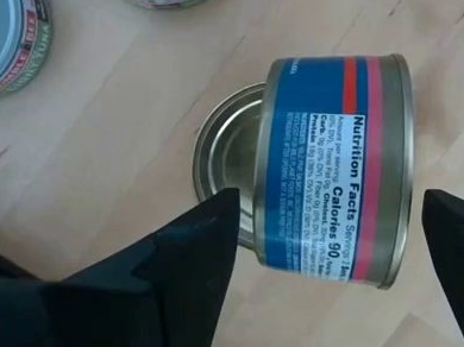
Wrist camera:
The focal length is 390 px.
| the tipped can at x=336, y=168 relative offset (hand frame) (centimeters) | right by 0.4 / up by 1.1 / forward by 0.1 |
